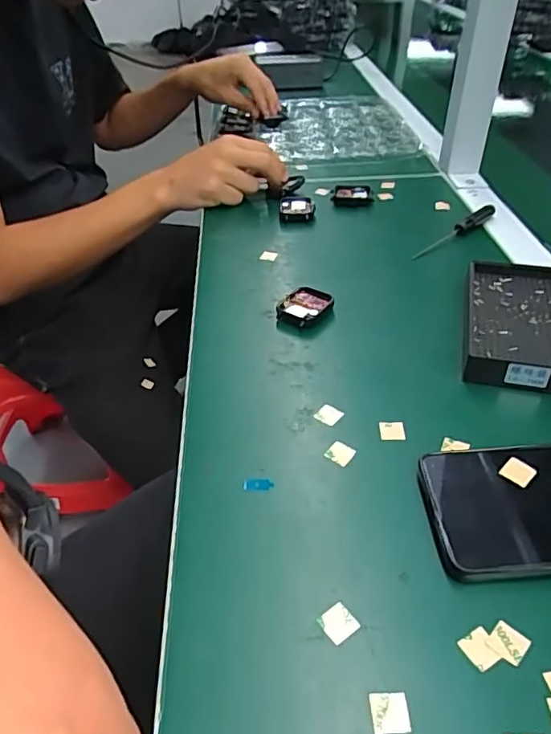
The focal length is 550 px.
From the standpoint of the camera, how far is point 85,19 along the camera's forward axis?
852 millimetres

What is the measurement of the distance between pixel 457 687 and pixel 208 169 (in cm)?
53.6

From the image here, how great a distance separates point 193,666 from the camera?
0.821ft

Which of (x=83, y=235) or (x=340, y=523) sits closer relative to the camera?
(x=340, y=523)

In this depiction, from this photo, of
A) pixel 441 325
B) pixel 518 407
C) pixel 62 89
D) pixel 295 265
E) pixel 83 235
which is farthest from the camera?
pixel 62 89

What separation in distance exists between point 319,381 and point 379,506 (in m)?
0.11

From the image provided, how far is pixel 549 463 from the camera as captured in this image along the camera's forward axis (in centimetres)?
31.6

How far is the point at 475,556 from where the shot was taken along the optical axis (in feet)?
0.90

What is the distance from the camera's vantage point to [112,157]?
1041 millimetres

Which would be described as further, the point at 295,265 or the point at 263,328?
the point at 295,265

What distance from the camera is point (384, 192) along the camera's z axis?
65.3cm

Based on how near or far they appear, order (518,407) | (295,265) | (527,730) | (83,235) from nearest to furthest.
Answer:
(527,730), (518,407), (295,265), (83,235)

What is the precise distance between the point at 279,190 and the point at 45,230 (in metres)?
0.28

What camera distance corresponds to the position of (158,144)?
3.224 feet

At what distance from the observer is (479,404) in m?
0.38

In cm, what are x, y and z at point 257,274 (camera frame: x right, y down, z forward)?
(-1.7, -8.8, 51.7)

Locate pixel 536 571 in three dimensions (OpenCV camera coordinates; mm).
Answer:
(129, 101, 271)

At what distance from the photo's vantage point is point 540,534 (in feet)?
0.93

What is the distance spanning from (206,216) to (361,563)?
0.46 metres

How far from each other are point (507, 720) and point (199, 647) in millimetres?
136

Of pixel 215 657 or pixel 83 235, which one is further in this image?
pixel 83 235

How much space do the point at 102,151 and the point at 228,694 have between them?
3.300ft

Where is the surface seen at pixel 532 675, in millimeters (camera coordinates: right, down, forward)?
(114, 137, 242)
